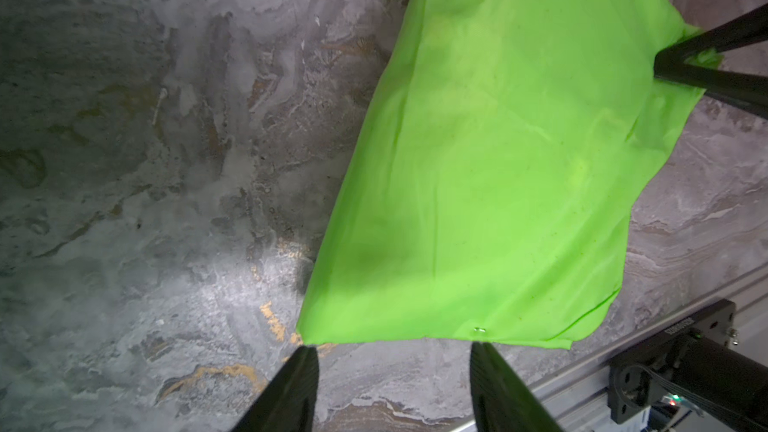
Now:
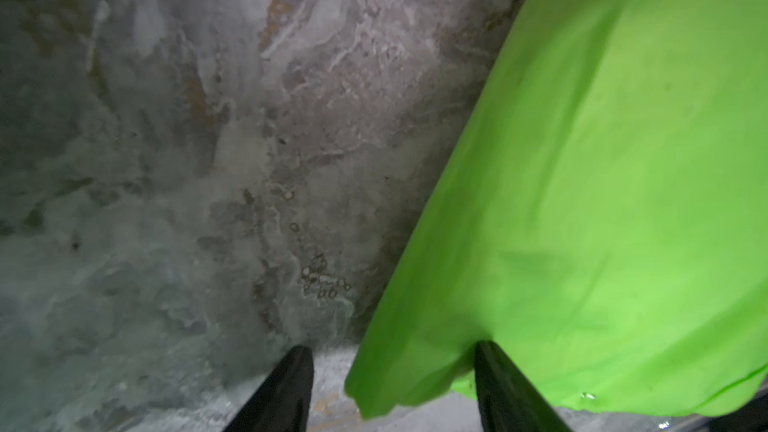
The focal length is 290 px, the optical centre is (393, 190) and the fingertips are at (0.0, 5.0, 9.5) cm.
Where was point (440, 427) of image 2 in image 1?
[385, 359]
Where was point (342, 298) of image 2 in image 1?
[305, 257]
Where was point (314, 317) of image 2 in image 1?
[287, 271]
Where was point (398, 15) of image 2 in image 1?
[327, 84]
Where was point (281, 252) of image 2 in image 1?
[264, 227]
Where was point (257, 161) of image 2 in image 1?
[248, 170]
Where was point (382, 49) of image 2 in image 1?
[319, 102]
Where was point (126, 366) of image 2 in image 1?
[164, 307]
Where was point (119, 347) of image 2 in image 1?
[161, 293]
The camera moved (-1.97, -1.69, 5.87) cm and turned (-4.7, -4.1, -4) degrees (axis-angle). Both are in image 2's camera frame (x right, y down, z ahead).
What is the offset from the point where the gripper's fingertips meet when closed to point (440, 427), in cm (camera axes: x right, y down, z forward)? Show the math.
Same point in image 1: (385, 359)
Lens distortion: small
Corrected for the turn = (385, 359) rotated by (4.7, 4.1, 4) degrees = (395, 328)
Parallax in y = 328 - 427 = -99 px
Pixels from centre = 328 - 190 = 138 px
Depth = (focal length * move down - pixels from centre * move ahead) / parallax = (290 * (-1.69) - 138 * 5.87) / (-99) = (-490.1 - 810.06) / (-99) = -1300.16 / (-99) = 13.1 cm
Right of the camera: about 2.1 cm
Down from the camera: about 10.1 cm
From the fingertips = (right, down, depth) - fingertips = (2.1, 10.1, 13.1) - (0.0, 5.0, 9.5) = (2.1, 5.1, 3.6) cm
Would the fingertips close on that exact spot? no
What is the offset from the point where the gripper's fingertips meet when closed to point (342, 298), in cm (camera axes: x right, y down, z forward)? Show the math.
Same point in image 1: (305, 257)
Lens distortion: small
Corrected for the turn = (305, 257) rotated by (4.7, 4.1, 4) degrees = (325, 226)
Parallax in y = 226 - 298 = -72 px
Pixels from centre = 226 - 190 = 36 px
Depth = (focal length * move down - pixels from centre * move ahead) / parallax = (290 * (-1.69) - 36 * 5.87) / (-72) = (-490.1 - 211.32) / (-72) = -701.42 / (-72) = 9.7 cm
Right of the camera: about -1.7 cm
Down from the camera: about 3.4 cm
From the fingertips = (right, down, depth) - fingertips = (-1.7, 3.4, 9.7) - (0.0, 5.0, 9.5) = (-1.7, -1.6, 0.2) cm
Would the fingertips close on that exact spot? maybe
